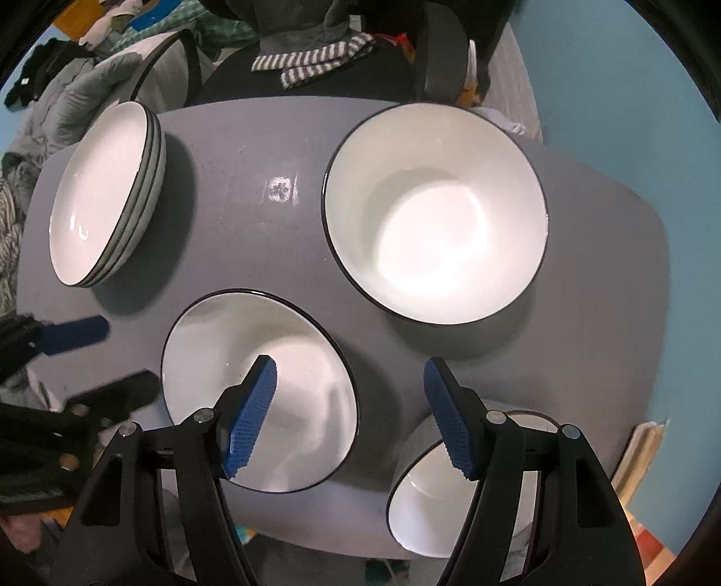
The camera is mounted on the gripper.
more remote of the point at column 331, row 65 and the point at column 522, row 217:
the point at column 331, row 65
more remote of the point at column 435, row 161 and the point at column 190, row 311:
the point at column 435, row 161
the point at column 157, row 168 distance from viewpoint:
6.0 inches
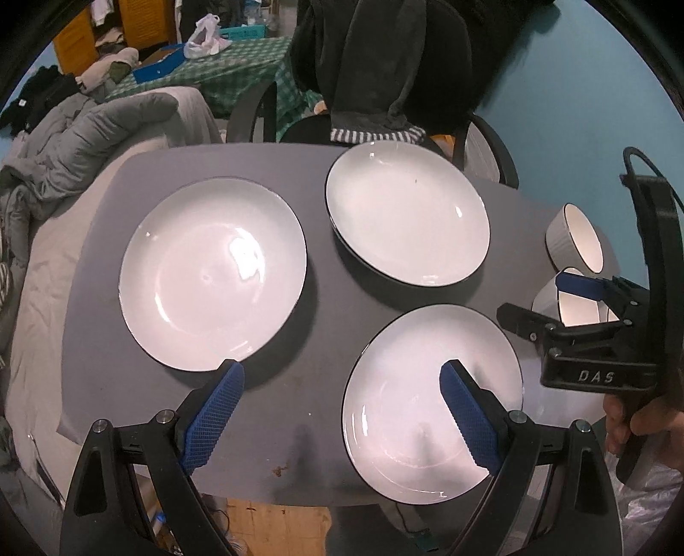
more remote of the point at column 144, row 217 and the point at column 387, row 401:
the point at column 144, row 217
more remote of the point at column 338, row 391 and the point at column 417, row 213:
the point at column 417, row 213
the point at column 377, row 381 distance from viewpoint:
7.3 inches
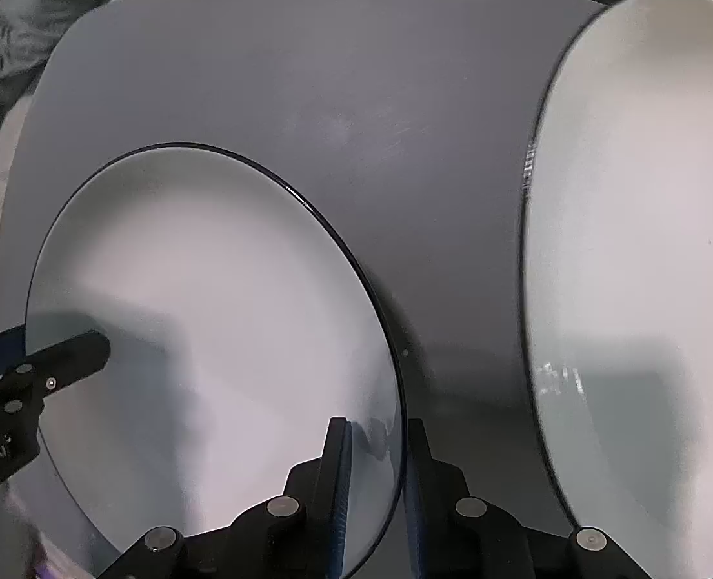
more remote of the point at column 278, row 225 and the point at column 157, row 117:
the point at column 157, row 117
more remote of the point at column 230, row 481 and the point at column 344, row 459:
the point at column 230, row 481
the point at column 282, row 450 distance from viewpoint:
5.2 inches
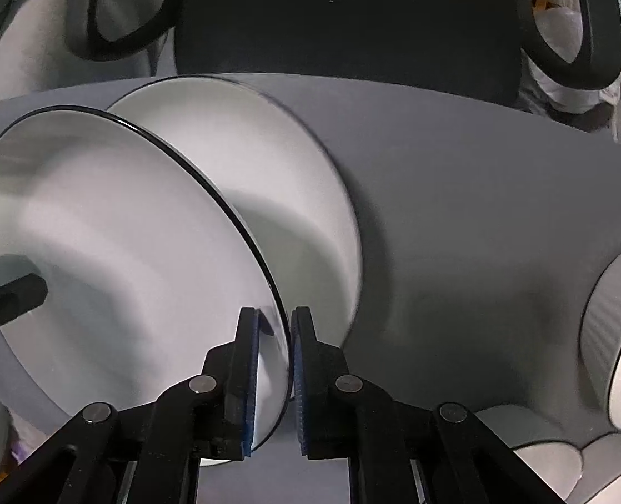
more remote of the point at column 198, row 203 and the point at column 525, row 114:
the point at column 525, row 114
more remote of the point at column 512, row 81 and the point at column 49, row 29:
the point at column 49, row 29
the point at column 316, row 445 distance from viewpoint:
2.6 inches
